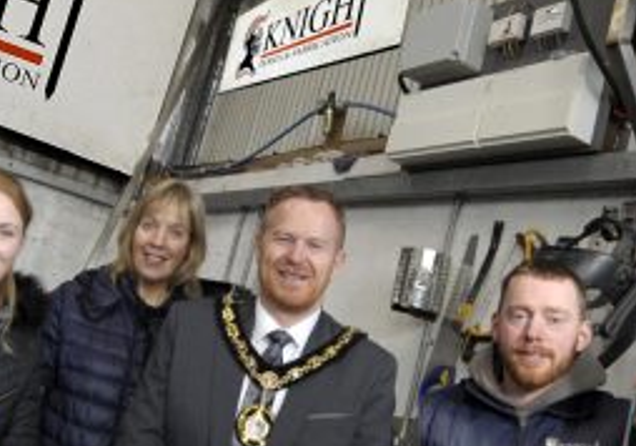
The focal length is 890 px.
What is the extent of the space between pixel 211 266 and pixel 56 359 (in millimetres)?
2969

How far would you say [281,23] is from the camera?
4.91m

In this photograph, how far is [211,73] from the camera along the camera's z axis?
5.48 meters

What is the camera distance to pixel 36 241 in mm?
4943

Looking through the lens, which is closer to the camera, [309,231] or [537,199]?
[309,231]

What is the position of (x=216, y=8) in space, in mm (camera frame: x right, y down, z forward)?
(-639, -1329, 5561)

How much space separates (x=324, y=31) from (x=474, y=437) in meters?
3.22

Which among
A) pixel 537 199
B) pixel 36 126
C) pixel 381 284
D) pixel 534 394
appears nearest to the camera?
pixel 534 394

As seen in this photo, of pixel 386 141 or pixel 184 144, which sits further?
pixel 184 144

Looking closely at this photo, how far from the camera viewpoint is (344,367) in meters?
1.56

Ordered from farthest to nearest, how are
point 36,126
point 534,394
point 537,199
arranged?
point 36,126 > point 537,199 > point 534,394

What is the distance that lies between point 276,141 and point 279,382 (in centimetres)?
300

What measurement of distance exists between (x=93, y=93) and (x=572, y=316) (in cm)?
385

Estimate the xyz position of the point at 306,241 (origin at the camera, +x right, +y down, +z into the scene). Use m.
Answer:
(-0.02, 0.03, 1.56)

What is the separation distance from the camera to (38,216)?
4956 millimetres

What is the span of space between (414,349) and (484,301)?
1.12ft

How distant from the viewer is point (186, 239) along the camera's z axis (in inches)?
71.4

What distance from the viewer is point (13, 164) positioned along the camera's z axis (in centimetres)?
485

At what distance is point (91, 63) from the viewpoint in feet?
16.1

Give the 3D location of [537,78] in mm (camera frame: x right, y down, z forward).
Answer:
(628, -415, 2663)

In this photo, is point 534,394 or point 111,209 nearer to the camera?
point 534,394

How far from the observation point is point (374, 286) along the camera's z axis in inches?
133

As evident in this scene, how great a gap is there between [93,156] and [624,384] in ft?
11.1
